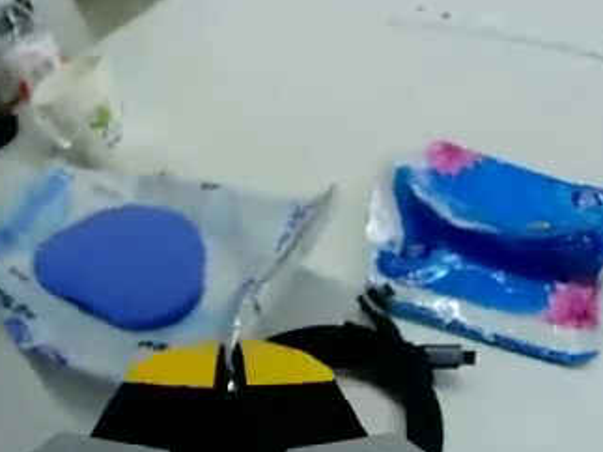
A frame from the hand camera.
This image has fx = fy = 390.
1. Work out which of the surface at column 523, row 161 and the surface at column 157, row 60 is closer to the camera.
The surface at column 523, row 161 is in front.
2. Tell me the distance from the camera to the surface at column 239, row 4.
Maybe 482 millimetres.
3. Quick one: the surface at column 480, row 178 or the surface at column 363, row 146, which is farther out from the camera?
The surface at column 363, row 146, I'd say.
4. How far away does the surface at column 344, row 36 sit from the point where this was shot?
The surface at column 344, row 36 sits about 362 millimetres away.
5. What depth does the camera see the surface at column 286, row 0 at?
Around 455 millimetres.
